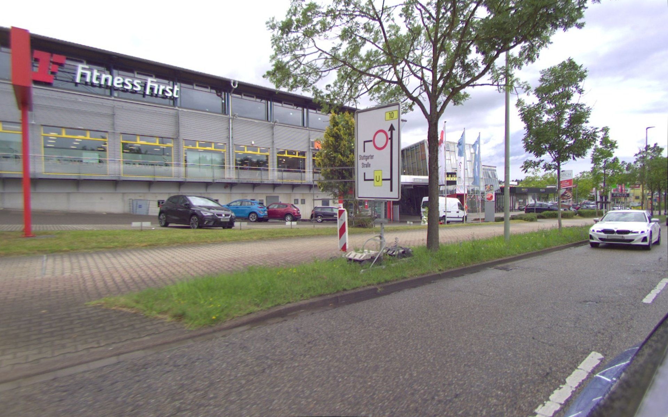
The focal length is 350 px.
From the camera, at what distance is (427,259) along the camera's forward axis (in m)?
8.11

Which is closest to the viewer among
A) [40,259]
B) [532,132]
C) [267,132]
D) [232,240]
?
[40,259]

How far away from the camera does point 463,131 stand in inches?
991

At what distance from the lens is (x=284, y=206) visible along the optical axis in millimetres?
28023

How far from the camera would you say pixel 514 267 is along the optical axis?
8.89 meters

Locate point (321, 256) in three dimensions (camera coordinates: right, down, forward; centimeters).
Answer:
(-20, 129, 882)

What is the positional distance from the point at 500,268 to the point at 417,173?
1673 inches

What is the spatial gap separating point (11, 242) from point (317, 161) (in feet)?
39.3

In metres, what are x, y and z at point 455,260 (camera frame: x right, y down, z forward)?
(3.03, 1.29, 8.33)

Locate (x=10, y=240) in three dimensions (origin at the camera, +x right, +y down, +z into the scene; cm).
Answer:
(-801, 88, 867)

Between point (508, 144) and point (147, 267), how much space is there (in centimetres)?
1177

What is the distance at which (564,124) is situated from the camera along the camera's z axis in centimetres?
1647

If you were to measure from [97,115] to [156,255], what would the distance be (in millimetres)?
19132

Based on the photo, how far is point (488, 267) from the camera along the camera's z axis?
880 cm

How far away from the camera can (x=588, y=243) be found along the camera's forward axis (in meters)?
14.9

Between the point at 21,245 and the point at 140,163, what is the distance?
57.3 ft

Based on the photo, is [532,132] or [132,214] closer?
[532,132]

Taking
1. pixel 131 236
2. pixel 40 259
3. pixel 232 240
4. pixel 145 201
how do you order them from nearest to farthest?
pixel 40 259
pixel 131 236
pixel 232 240
pixel 145 201

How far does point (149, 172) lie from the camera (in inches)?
916

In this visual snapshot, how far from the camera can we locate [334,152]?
1737cm

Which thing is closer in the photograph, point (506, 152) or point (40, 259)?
point (40, 259)

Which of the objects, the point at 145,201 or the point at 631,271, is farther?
the point at 145,201

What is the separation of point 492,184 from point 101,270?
6406cm
